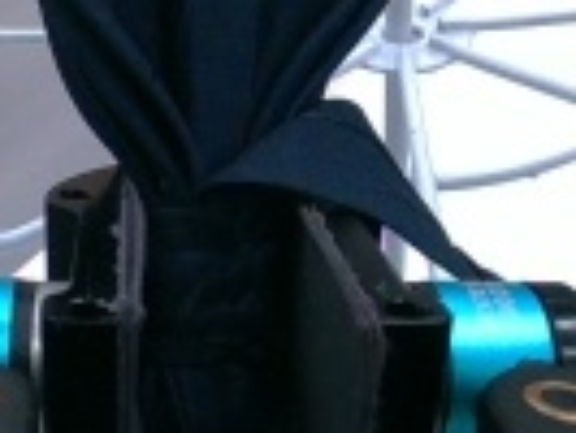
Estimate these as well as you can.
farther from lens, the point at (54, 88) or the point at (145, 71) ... The point at (54, 88).
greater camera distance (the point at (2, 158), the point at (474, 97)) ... The point at (2, 158).
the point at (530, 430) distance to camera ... 7.2cm.
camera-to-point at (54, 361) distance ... 7.7cm.
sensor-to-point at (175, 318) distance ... 9.6cm.
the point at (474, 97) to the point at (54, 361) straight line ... 48.5cm.
